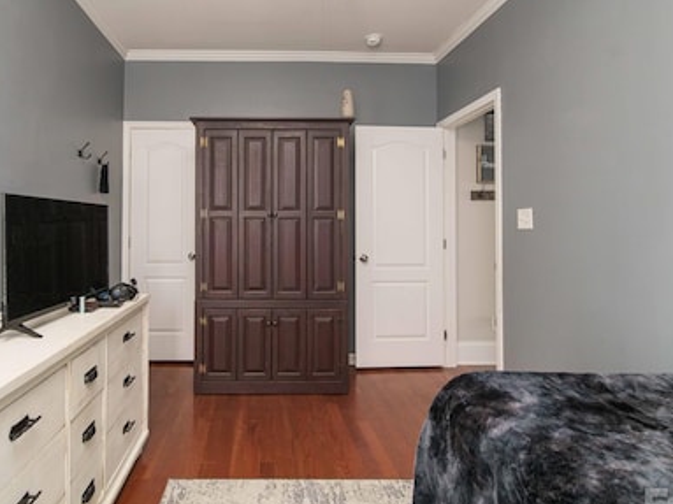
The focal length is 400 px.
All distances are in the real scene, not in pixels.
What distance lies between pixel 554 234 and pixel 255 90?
8.38 feet

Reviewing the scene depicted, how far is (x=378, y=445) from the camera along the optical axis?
8.25ft

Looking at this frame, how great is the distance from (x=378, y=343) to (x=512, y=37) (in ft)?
8.27

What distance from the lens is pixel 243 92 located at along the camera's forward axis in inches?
136

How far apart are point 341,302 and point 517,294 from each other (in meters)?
1.15

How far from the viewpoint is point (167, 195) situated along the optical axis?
3423mm

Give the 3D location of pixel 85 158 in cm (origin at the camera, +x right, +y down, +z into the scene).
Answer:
(-181, -67, 254)

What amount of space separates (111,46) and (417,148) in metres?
2.77

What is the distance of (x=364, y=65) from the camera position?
364 centimetres

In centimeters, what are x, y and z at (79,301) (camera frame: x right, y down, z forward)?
(-118, 23, 168)

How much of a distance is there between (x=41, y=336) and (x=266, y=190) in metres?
1.96

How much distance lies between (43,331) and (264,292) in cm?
179

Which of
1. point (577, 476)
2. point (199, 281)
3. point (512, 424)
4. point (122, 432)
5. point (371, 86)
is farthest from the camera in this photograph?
point (371, 86)

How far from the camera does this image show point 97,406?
5.02 feet

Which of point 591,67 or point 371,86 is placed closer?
point 591,67

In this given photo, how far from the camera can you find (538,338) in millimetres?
2599

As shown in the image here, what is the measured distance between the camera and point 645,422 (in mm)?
1175

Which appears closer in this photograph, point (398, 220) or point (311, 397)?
point (311, 397)

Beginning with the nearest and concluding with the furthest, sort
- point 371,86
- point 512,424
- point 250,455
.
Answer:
point 512,424 < point 250,455 < point 371,86

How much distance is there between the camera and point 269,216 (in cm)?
303

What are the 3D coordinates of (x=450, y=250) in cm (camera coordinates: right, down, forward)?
(95, -4, 385)

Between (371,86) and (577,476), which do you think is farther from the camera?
(371,86)

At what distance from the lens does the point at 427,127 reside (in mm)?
3770
